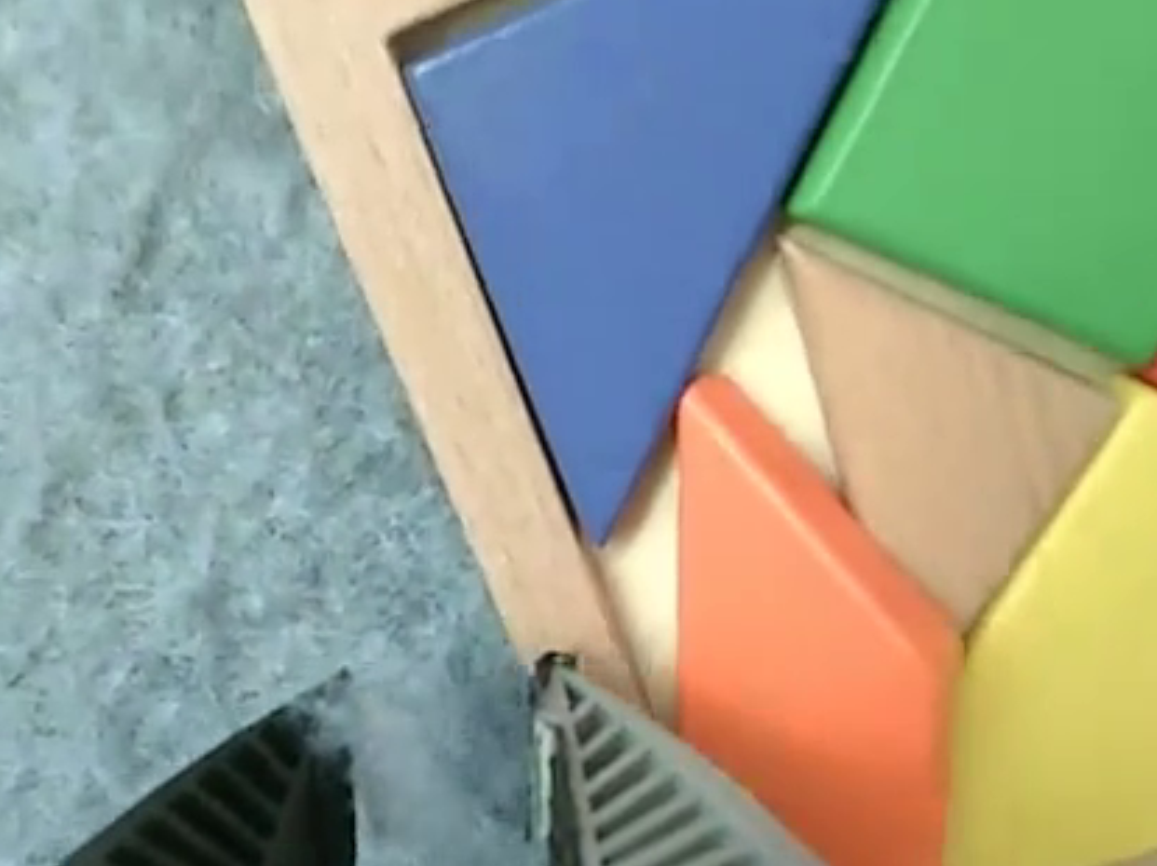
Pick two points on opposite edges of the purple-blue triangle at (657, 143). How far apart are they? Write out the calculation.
Physical size ≈ 3.2 cm
Opposite edges: (449, 37), (777, 205)
Size in pixels = √((777 − 449)² + (205 − 37)²) = 369 px
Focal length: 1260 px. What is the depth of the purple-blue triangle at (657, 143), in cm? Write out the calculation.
Distance = focal length × physical size ÷ size in pixels = 1260 × 3.2 ÷ 369 = 10.9 cm
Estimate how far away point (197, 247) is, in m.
0.12
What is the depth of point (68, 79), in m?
0.12
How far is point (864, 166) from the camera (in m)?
0.11
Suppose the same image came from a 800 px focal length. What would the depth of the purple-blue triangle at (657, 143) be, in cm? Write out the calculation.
Distance = focal length × physical size ÷ size in pixels = 800 × 3.2 ÷ 369 = 6.9 cm
